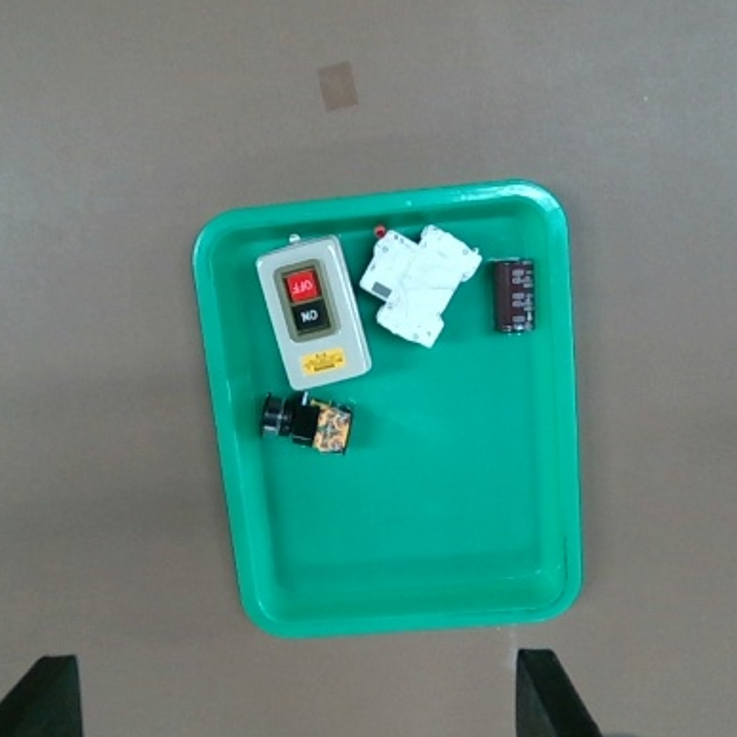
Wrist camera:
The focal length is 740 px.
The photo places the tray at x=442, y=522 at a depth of 583 mm.
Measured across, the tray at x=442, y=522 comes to 264 mm.
